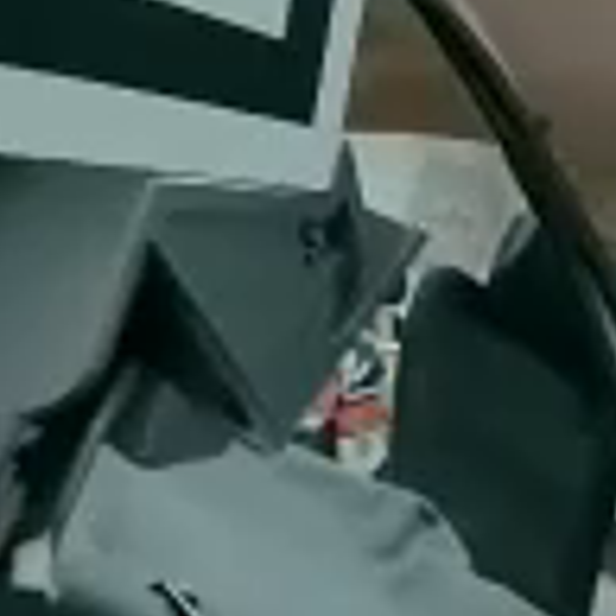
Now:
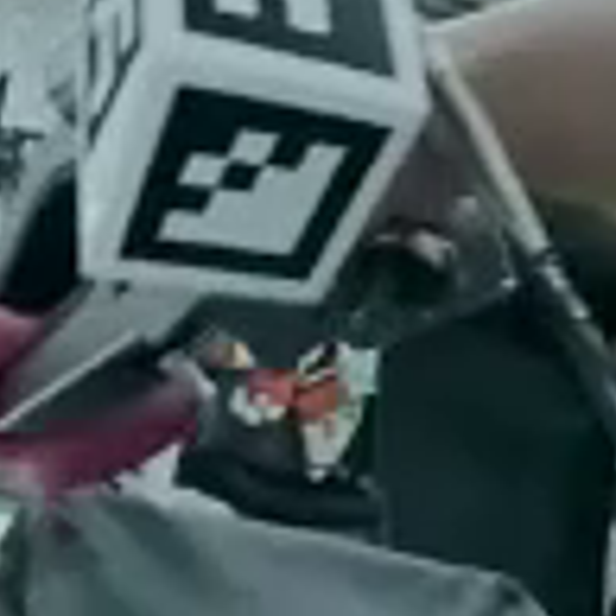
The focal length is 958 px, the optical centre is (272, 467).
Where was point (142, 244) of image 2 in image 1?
moved
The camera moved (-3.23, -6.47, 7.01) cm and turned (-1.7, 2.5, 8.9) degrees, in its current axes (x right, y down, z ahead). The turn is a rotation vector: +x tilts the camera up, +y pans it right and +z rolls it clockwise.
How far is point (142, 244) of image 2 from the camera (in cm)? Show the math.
In image 1: it moved, so can't triangulate
Depth by eye ≈ 21.8 cm
